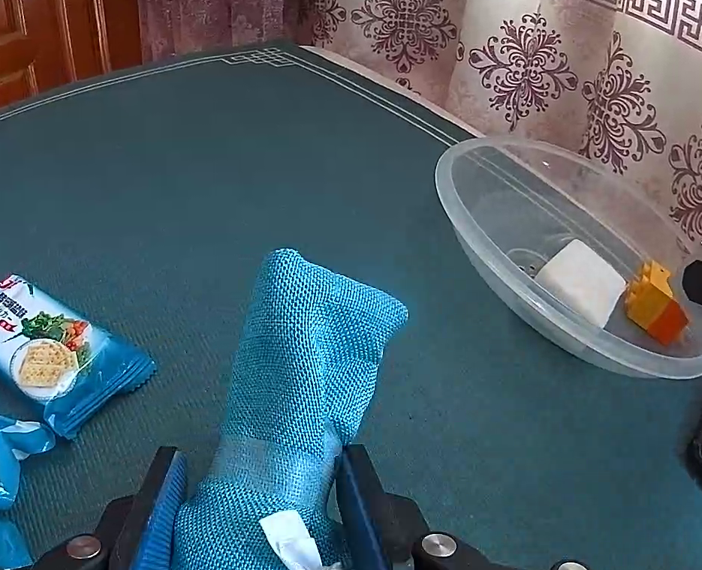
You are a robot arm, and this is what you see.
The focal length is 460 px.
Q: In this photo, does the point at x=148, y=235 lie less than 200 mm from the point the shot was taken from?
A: no
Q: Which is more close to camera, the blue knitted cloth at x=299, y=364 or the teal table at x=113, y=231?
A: the blue knitted cloth
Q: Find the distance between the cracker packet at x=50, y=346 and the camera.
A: approximately 158 mm
